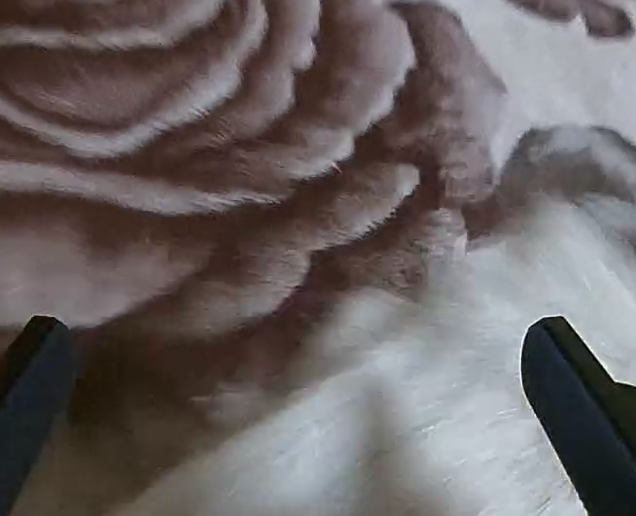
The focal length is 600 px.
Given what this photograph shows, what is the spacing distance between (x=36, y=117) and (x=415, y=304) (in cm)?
21.2

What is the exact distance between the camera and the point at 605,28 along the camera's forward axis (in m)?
0.475

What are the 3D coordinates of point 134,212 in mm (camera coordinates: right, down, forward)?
(-84, -20, 266)

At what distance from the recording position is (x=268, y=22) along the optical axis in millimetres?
323

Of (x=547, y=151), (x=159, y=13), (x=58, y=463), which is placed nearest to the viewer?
(x=58, y=463)

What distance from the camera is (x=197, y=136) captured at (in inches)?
11.35

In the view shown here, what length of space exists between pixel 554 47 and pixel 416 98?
16.5 centimetres

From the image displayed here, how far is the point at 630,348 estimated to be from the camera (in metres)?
0.382

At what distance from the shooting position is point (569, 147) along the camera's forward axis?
0.396 meters

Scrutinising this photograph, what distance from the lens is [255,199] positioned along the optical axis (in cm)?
29.2

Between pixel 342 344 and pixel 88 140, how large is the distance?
0.511ft

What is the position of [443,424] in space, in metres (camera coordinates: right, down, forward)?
(0.065, 0.088, 0.300)

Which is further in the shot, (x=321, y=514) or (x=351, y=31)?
(x=351, y=31)

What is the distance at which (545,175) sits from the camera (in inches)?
14.83

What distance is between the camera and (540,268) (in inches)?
14.02

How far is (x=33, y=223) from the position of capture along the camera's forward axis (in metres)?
0.245

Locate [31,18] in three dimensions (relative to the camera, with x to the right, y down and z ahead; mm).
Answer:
(-147, -118, 263)

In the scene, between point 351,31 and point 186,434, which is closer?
point 186,434

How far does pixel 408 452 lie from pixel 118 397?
141 mm

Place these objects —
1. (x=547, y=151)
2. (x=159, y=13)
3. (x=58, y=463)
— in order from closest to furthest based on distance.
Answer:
(x=58, y=463) < (x=159, y=13) < (x=547, y=151)

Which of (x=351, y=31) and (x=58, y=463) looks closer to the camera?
(x=58, y=463)

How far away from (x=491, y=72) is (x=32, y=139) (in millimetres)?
293

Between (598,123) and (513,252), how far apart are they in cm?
15.5
